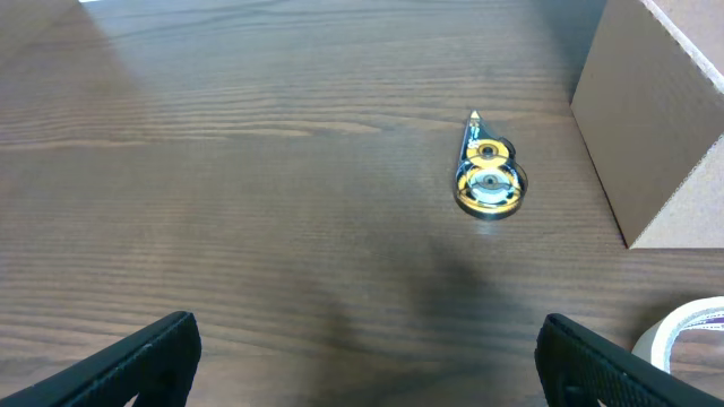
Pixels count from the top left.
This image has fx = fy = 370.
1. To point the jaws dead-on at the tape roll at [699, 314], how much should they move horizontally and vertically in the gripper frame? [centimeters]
To center the tape roll at [699, 314] on the tool axis, the gripper moves 15.6 centimeters right and 4.8 centimeters down.
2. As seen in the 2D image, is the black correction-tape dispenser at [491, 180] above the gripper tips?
Yes.
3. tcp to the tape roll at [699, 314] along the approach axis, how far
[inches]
Around 2.3 inches forward.
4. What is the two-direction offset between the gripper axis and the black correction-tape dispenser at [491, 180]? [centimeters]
Move the gripper 8.5 centimeters right and 2.2 centimeters down.
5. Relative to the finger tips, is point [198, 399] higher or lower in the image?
In the image, point [198, 399] appears lower than the finger tips.
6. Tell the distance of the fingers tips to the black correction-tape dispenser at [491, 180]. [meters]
Roughly 0.179 meters.
